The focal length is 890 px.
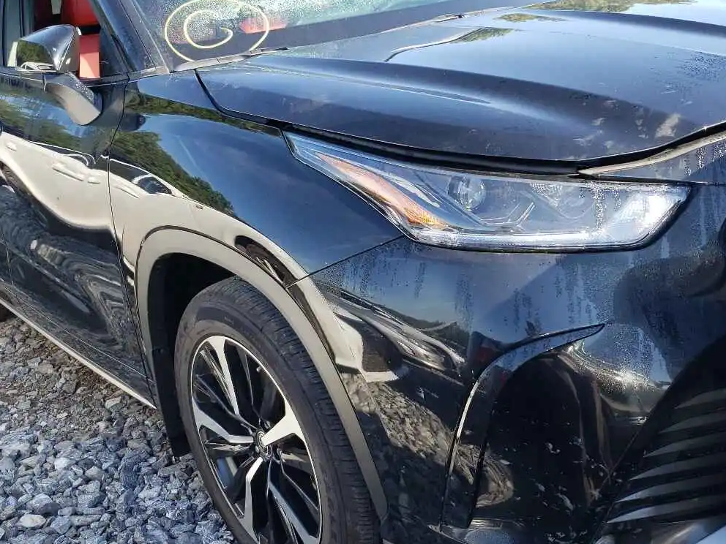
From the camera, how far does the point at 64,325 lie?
122 inches

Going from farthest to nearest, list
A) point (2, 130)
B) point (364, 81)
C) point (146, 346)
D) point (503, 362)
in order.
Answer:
point (2, 130)
point (146, 346)
point (364, 81)
point (503, 362)

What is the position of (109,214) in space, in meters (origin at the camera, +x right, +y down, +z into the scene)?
(-0.71, -0.16, 2.50)

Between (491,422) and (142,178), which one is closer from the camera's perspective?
(491,422)

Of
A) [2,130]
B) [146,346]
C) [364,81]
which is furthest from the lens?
[2,130]

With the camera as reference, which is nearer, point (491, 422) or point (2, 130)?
point (491, 422)

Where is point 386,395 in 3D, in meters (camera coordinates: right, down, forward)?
(0.05, 0.25, 1.78)

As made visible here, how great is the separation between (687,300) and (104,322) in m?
1.81

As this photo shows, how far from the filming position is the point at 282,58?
2.41m

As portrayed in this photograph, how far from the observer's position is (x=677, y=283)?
1.63m

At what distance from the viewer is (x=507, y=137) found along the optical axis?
1.73 m

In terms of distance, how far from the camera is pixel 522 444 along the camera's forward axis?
1639mm

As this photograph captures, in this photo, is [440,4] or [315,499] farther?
[440,4]

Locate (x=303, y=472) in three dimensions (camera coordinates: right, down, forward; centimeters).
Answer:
(-15, 49, 219)

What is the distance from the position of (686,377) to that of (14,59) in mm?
2564

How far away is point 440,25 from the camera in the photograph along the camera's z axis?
2.67 meters

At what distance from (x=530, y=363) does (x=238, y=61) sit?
1.32m

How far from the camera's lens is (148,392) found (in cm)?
270

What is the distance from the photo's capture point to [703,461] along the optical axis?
1.70m

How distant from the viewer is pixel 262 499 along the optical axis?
2397 millimetres

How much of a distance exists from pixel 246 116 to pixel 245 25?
69 centimetres

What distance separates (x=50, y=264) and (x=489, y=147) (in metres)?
1.79

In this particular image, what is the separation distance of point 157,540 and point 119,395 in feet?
3.53
